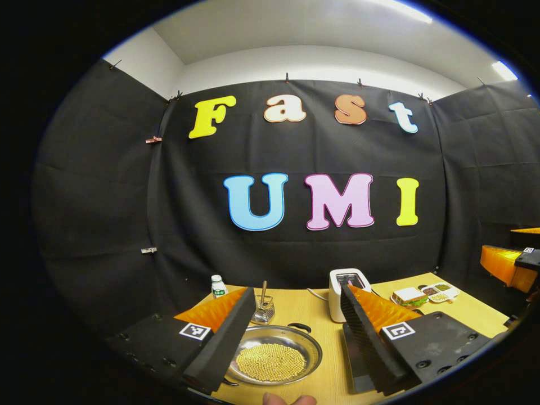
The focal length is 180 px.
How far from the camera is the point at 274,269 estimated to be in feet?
2.961

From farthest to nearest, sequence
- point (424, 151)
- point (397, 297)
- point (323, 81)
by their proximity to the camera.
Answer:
1. point (323, 81)
2. point (424, 151)
3. point (397, 297)

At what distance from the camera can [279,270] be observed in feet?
2.951

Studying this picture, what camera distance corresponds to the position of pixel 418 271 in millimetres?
772

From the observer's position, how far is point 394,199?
839 mm

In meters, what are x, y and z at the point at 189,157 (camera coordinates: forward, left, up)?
(0.989, 0.498, 0.305)

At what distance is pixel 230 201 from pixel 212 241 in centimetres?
26.9

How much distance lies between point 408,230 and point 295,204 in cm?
70.3

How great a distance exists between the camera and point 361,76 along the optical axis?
94.4cm

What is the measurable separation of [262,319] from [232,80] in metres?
1.638

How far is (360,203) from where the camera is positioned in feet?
2.846

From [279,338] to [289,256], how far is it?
0.523m

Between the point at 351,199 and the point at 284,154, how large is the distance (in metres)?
0.453

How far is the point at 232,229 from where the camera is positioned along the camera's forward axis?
36.90 inches

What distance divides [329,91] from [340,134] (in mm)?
406

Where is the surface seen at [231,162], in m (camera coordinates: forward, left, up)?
(0.961, 0.217, 0.251)

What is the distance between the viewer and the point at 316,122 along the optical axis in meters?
0.934

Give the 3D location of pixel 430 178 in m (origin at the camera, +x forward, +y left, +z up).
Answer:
(0.809, -1.021, 0.189)

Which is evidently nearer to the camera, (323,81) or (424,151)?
(424,151)

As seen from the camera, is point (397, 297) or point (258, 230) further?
point (258, 230)

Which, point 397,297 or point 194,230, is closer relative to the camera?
point 397,297

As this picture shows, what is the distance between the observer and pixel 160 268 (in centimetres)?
86.3

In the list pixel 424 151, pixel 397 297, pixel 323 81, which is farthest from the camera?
pixel 323 81
